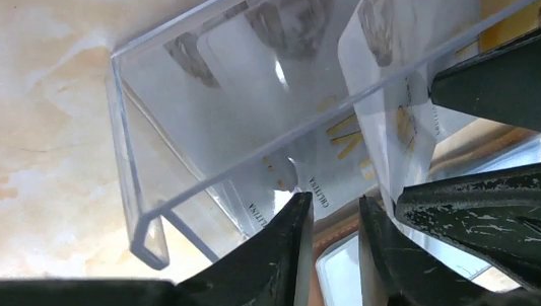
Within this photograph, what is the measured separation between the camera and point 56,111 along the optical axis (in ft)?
0.399

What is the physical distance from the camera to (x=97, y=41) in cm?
11.4

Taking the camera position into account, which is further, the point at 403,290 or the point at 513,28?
the point at 513,28

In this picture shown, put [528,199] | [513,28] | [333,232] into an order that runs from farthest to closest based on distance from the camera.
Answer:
1. [333,232]
2. [513,28]
3. [528,199]

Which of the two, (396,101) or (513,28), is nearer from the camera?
(396,101)

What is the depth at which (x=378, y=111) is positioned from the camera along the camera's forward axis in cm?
11.7

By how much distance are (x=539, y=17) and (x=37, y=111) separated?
16.7 centimetres

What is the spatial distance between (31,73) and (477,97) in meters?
0.129

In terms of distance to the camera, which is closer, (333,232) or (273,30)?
(273,30)

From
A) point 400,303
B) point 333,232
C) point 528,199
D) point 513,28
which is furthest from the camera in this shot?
point 333,232

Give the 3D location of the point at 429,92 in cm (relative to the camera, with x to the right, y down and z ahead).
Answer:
(5.5, -2.1, 14.6)

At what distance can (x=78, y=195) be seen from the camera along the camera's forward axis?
139mm

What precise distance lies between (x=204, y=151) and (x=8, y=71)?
51 mm

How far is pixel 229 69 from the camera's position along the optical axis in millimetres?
125

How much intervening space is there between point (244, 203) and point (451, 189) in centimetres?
7.0

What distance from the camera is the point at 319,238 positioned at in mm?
180

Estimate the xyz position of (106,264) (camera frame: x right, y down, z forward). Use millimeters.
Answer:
(-56, 39, 159)

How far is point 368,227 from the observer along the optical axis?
11.2cm

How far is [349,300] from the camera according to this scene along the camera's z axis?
0.699 ft

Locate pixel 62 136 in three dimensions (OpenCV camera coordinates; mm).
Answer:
(-55, -5, 126)

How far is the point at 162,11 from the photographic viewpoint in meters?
0.116

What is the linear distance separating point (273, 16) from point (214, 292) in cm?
7.8

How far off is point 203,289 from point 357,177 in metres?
0.094
